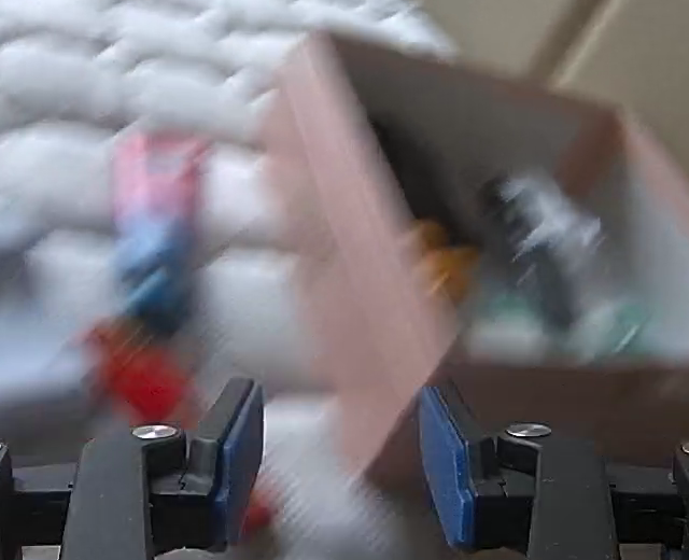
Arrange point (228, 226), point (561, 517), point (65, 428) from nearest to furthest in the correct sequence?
point (561, 517) < point (65, 428) < point (228, 226)

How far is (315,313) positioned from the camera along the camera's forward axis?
29.7cm

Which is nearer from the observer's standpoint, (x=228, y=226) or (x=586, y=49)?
(x=228, y=226)

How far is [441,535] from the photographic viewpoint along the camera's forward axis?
0.838 ft

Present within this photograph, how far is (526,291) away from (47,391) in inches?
8.21

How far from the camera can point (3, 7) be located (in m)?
0.384

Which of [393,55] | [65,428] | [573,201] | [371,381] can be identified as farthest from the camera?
[573,201]

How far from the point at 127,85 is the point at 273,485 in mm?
221

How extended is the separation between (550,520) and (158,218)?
0.797 ft

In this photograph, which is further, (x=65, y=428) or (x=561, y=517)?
(x=65, y=428)

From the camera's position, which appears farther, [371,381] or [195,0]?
[195,0]

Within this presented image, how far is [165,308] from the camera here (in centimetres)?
26.8

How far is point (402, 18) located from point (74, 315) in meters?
0.420

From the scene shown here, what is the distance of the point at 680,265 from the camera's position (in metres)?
0.384

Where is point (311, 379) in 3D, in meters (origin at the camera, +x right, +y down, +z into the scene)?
(-0.012, 0.036, 0.286)

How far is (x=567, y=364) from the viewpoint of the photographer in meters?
0.237

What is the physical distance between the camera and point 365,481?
256mm

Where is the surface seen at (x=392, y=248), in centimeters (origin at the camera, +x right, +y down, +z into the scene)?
(1.5, -1.0, 25.3)

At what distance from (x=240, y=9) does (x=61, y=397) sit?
0.353m

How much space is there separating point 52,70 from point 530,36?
0.317 meters

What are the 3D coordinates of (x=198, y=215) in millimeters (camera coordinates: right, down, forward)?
(-59, -25, 320)

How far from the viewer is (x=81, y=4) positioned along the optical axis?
419 millimetres

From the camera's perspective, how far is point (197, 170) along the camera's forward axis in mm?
340
